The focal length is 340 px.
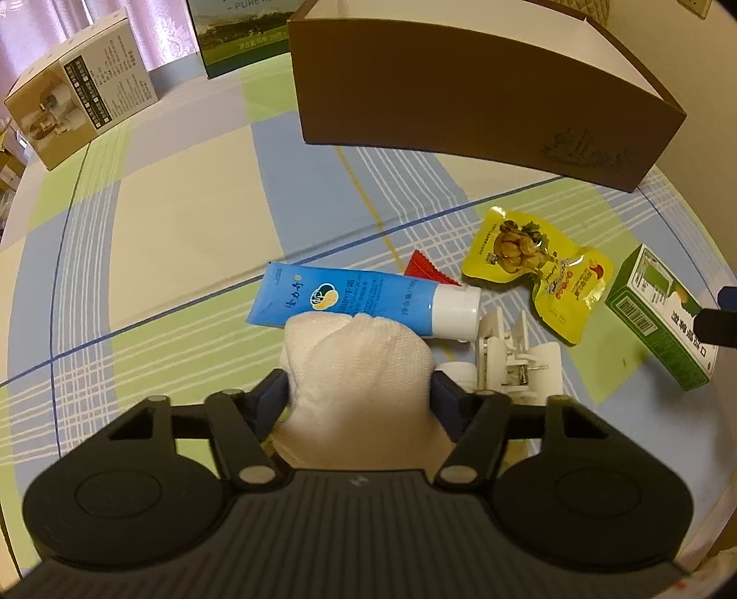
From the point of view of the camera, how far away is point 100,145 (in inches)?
12.01

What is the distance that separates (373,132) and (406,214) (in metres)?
0.08

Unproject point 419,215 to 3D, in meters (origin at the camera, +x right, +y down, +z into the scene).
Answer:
(0.044, -0.058, 0.247)

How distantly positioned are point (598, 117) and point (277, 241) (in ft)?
0.91

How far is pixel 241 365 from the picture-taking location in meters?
0.20

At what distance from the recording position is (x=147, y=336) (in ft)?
0.67

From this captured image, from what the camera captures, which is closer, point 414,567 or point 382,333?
point 414,567

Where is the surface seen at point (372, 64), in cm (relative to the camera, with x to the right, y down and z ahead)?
(0.9, -16.4, 20.6)

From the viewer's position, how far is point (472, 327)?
15.8 centimetres

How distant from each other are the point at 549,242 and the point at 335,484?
227 millimetres

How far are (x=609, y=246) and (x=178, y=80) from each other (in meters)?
0.55

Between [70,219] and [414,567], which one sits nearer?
[414,567]

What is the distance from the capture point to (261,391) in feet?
0.38

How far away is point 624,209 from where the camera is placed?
25.7cm

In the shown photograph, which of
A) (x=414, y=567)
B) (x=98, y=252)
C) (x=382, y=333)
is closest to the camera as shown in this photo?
(x=414, y=567)

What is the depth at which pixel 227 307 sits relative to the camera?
215 mm

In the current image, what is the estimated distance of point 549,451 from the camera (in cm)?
6.2

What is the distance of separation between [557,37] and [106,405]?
2.081ft

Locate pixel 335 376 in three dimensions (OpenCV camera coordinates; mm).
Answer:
(-9, 32, 130)

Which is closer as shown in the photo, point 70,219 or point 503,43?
point 503,43

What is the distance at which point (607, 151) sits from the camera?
0.760ft

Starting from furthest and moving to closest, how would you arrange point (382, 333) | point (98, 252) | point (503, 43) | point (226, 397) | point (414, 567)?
point (98, 252) → point (503, 43) → point (382, 333) → point (226, 397) → point (414, 567)

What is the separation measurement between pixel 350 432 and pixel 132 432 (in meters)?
0.08
